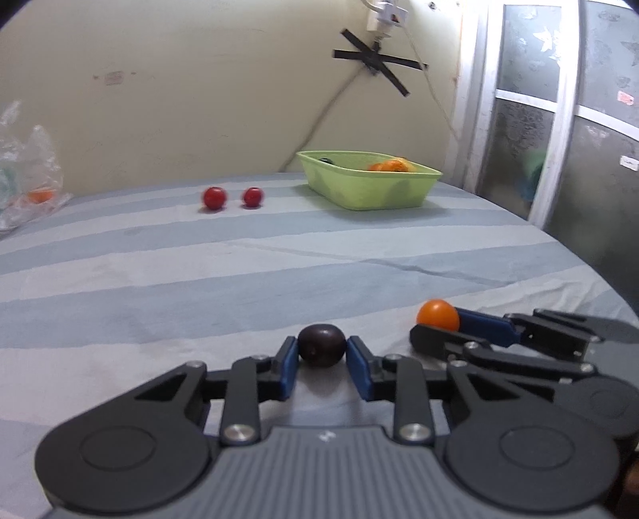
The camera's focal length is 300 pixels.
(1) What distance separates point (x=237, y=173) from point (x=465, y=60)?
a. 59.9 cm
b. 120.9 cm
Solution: a.
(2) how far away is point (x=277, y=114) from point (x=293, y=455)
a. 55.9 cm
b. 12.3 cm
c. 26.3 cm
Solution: a.
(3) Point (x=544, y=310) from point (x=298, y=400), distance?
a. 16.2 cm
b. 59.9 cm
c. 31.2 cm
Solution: a.
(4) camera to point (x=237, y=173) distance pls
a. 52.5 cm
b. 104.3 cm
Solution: a.
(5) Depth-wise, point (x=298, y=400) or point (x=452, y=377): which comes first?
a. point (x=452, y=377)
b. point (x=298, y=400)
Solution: a.
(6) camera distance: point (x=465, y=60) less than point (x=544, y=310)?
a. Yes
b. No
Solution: b.
